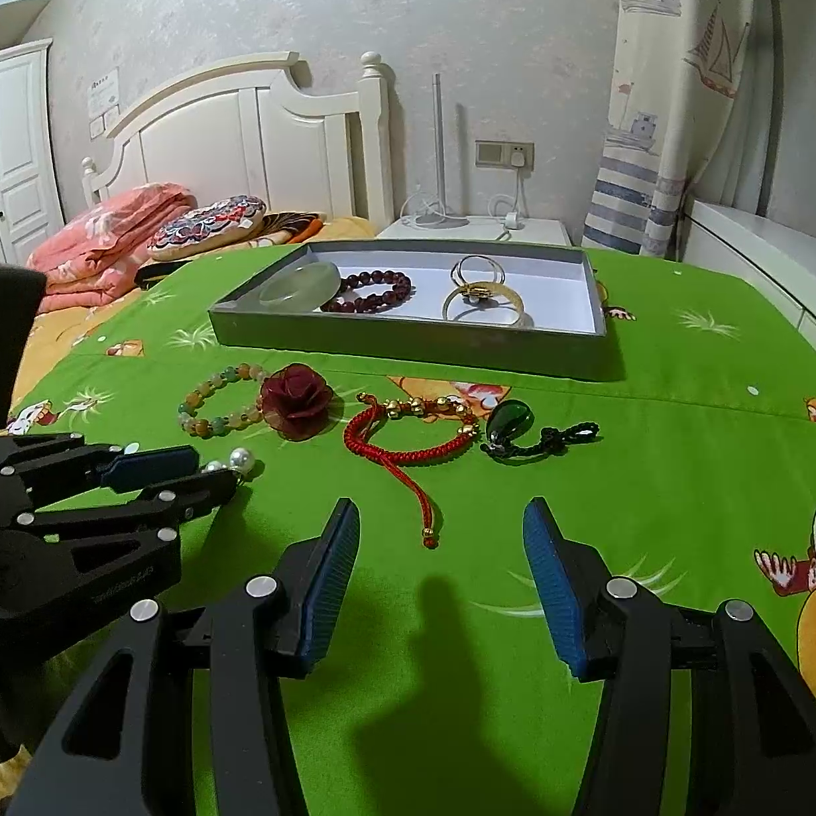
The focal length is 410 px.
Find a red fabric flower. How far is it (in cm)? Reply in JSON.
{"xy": [295, 398], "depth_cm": 20.9}
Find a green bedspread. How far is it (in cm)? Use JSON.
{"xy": [443, 714], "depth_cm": 10.9}
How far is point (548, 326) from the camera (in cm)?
29.5
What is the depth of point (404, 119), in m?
1.010
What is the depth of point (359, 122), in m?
1.001
